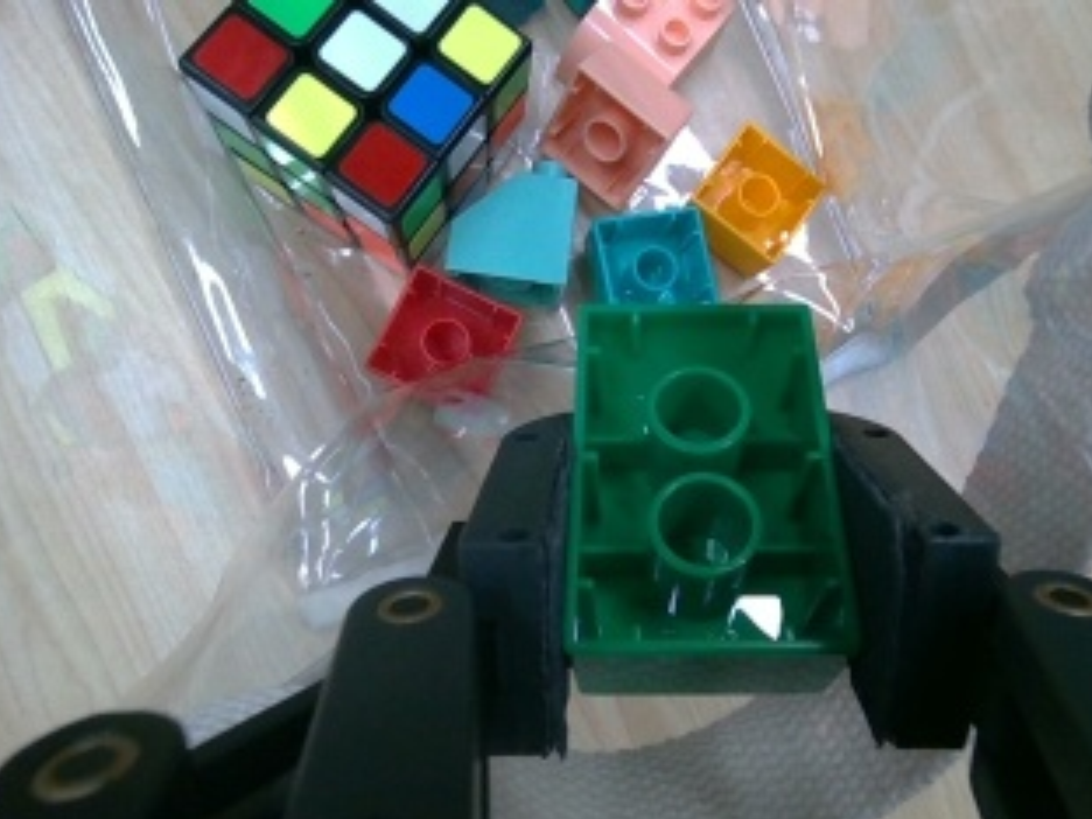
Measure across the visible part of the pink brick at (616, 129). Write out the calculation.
Physical size ≈ 3.1 cm
Endpoints: (568, 94), (656, 158)
Apparent size = √((656 - 568)² + (158 - 94)²) = 109 px
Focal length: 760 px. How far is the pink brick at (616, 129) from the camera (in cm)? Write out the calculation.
Distance = focal length × physical size / apparent size = 760 × 3.1 / 109 = 21.6 cm
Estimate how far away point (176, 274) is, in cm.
21.0
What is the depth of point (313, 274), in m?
0.22
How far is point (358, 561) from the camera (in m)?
0.22
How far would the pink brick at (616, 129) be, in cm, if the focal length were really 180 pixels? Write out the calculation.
Distance = focal length × physical size / apparent size = 180 × 3.1 / 109 = 5.1 cm
